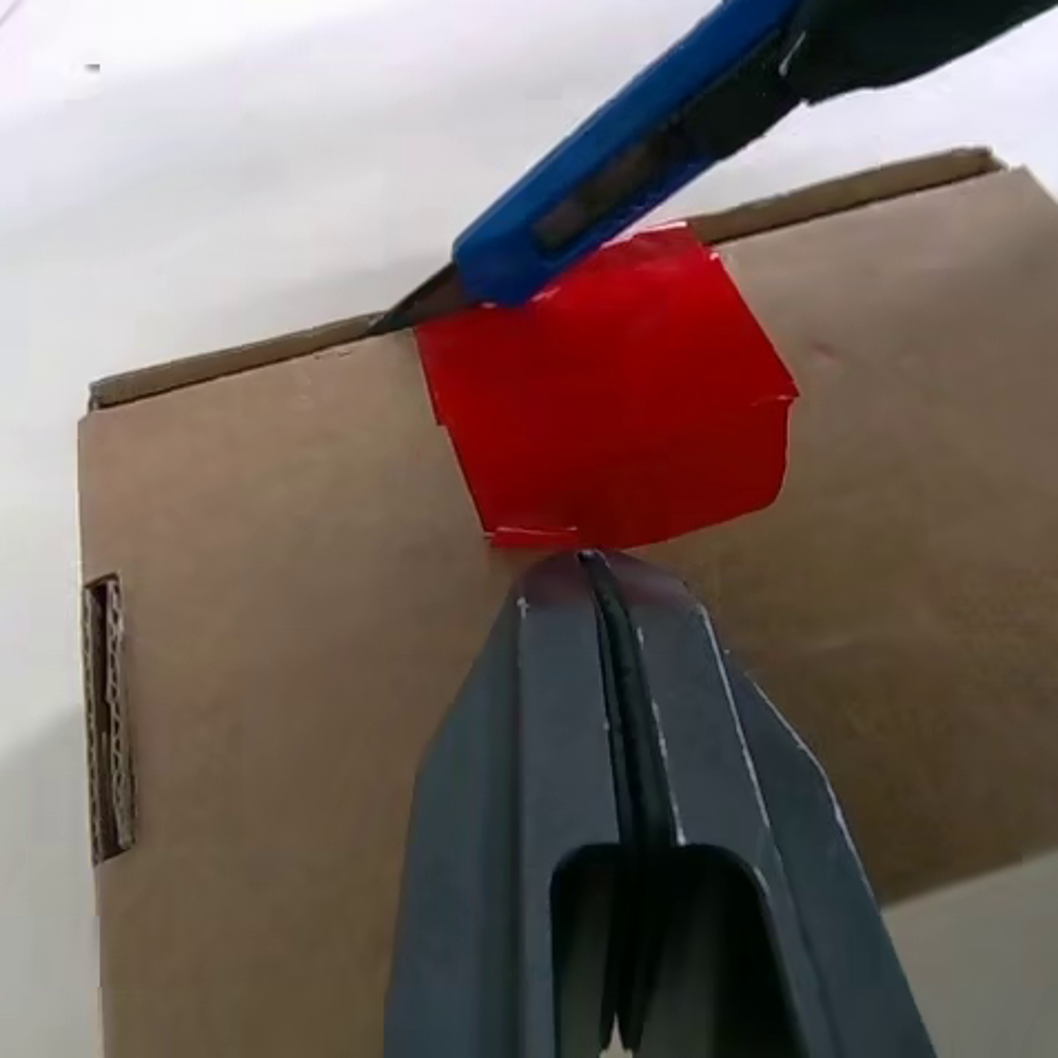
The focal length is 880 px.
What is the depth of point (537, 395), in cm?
12.1
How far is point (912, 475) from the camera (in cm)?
11.6
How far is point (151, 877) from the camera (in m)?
0.09
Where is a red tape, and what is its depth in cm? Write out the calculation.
Location: (611, 409)
Edges: (464, 470), (768, 341)
Size in pixels = √((768 - 464)² + (470 - 341)²) = 330 px
Real size ≈ 4.7 cm
Distance from the camera = focal length · real size / size in pixels = 880 · 4.7 / 330 = 12.5 cm
